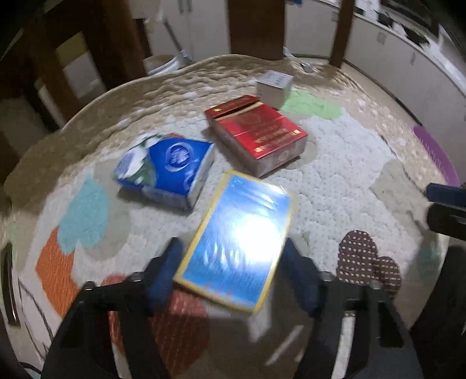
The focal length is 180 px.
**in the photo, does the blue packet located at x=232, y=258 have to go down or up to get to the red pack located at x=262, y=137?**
Up

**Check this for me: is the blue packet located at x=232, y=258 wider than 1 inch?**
Yep

